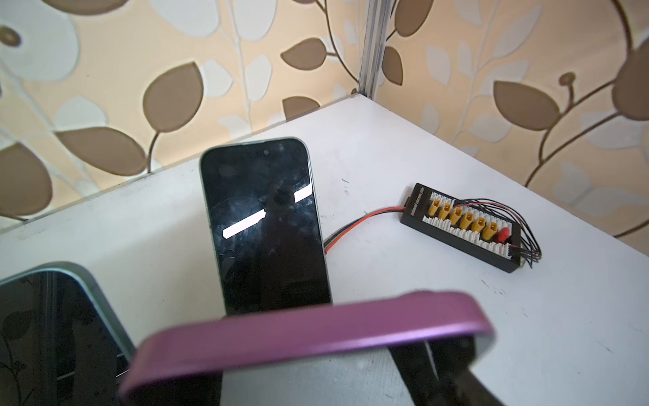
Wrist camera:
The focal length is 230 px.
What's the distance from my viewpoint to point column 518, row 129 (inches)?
Looks like 15.6 in.
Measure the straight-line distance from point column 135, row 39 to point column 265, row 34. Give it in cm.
roughly 18.7 cm
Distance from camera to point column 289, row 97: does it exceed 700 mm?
no
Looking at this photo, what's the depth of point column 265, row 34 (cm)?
Depth: 38.7 cm.
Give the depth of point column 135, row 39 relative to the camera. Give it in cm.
29.4 cm.
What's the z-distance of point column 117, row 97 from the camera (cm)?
It's roughly 31.3 cm from the lens.
